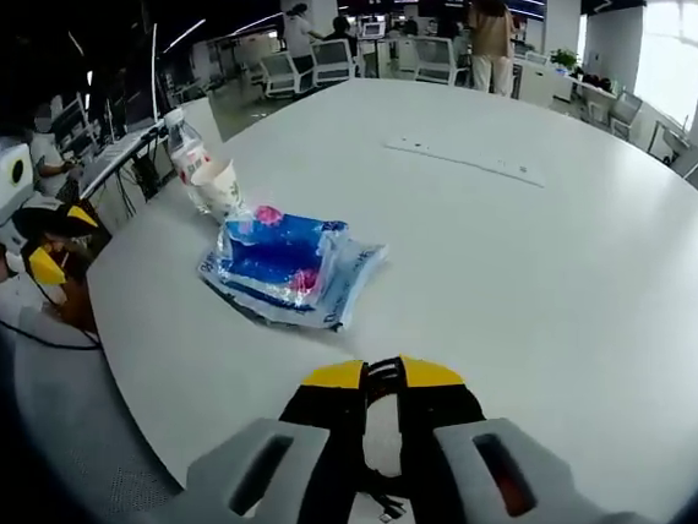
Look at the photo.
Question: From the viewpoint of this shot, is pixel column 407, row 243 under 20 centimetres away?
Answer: no

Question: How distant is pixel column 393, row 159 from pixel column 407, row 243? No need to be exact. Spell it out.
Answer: nineteen centimetres

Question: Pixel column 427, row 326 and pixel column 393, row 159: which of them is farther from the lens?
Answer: pixel column 393, row 159

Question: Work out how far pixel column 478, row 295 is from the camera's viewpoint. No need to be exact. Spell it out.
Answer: twenty-three centimetres

